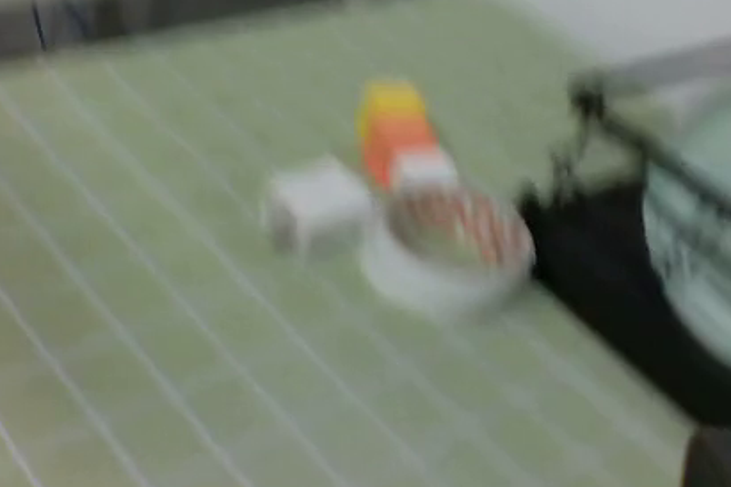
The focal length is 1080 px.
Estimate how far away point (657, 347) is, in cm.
59.6
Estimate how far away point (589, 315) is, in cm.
62.6
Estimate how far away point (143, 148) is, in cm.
68.1
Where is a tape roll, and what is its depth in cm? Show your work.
Pixel: (449, 251)
Endpoints: (361, 252), (532, 252)
Apparent size = 532 - 361 = 171 px
Real size: about 9.8 cm
Depth = focal length * real size / apparent size = 1080 * 9.8 / 171 = 61.9 cm
